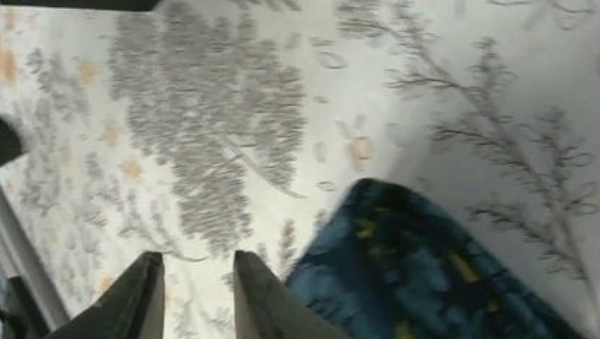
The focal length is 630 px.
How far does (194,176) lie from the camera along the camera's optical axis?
0.286 metres

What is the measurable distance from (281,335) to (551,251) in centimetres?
10.3

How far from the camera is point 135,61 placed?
31.5 centimetres

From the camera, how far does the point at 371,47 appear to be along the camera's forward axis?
206 millimetres

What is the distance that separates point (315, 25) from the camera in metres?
0.223

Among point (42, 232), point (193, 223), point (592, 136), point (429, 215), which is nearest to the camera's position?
point (592, 136)

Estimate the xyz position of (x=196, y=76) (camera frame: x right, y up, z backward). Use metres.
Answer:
(-0.047, 0.042, -0.277)

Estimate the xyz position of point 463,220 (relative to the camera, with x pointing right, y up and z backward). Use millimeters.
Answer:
(46, -15, -188)

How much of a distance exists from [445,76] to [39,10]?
313 mm

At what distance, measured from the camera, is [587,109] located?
162 millimetres

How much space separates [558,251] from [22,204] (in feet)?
1.347

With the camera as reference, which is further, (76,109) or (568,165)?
(76,109)

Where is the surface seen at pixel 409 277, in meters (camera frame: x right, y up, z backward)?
(0.026, -0.027, -0.161)

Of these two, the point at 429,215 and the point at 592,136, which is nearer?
the point at 592,136

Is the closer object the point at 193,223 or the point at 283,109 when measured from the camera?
the point at 283,109

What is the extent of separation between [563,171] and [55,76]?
0.323 metres

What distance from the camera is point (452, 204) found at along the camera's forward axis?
19.0 centimetres

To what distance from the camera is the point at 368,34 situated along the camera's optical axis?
207 mm

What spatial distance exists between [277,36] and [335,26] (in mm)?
29

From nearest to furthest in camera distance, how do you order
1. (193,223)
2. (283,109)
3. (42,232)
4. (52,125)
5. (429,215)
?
(429,215) < (283,109) < (193,223) < (52,125) < (42,232)

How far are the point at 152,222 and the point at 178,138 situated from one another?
5.2cm

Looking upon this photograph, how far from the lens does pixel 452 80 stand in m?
0.187

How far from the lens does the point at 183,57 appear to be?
28.3 cm
